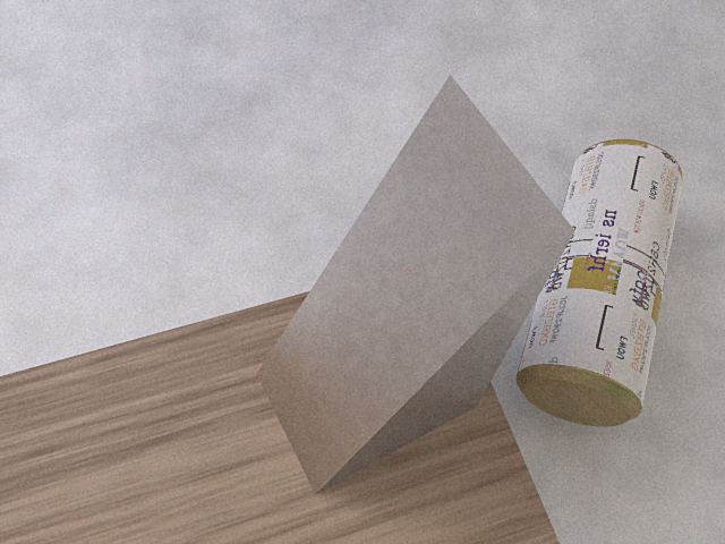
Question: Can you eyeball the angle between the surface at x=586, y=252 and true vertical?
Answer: 57 degrees

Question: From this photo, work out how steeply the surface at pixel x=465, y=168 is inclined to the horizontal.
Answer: 62 degrees

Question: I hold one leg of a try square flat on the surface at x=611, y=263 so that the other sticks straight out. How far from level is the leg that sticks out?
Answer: 82 degrees

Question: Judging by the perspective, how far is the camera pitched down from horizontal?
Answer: 62 degrees

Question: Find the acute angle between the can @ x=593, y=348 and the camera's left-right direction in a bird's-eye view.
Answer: 70 degrees

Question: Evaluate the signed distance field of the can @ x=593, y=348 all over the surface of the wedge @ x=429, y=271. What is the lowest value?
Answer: 0.6 inches

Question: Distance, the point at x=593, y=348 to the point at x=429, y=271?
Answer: 3.7 inches

